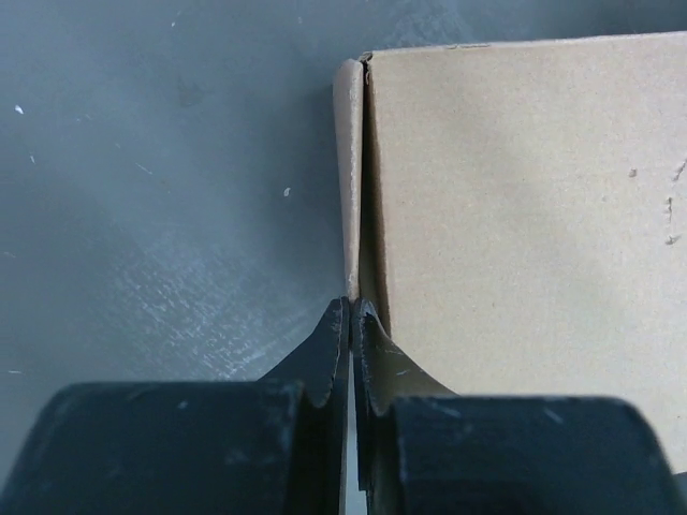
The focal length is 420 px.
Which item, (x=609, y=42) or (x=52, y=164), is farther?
(x=52, y=164)

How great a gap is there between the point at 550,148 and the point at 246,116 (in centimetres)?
11.9

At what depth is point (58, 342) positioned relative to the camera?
0.184m

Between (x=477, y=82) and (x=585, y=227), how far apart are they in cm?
6.5

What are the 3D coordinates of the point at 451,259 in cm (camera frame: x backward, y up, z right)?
(-14.6, 0.0, 3.6)

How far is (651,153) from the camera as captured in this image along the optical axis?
145 millimetres

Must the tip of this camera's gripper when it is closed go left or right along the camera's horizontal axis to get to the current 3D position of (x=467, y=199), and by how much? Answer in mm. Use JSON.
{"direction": "right", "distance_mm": 40}

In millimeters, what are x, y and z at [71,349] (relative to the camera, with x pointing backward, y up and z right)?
(-185, -41, -124)

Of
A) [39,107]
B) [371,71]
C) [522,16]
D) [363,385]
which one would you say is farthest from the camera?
[522,16]

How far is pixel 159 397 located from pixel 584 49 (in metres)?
0.160

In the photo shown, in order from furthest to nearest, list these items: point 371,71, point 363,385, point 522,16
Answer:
point 522,16, point 371,71, point 363,385

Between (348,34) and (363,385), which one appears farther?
(348,34)

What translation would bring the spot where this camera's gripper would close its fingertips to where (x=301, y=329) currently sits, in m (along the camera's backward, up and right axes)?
(-0.055, -0.016, -0.024)

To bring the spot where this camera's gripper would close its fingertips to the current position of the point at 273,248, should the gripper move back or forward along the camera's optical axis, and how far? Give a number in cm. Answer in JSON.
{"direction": "forward", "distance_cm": 4.3}

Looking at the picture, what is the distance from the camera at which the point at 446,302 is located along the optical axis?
14.9cm

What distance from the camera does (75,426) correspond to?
0.107 ft

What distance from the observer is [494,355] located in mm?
154

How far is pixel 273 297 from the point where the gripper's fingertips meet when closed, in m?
0.061

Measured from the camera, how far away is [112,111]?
0.542 feet

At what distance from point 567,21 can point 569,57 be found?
7.5cm

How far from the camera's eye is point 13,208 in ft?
0.549

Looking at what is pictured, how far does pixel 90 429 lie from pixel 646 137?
175 mm

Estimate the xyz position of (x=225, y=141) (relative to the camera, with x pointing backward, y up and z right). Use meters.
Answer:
(-0.176, 0.049, -0.052)

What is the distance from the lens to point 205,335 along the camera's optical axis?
19.6 centimetres

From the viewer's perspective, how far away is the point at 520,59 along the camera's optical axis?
0.136 metres

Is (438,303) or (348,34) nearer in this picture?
(438,303)
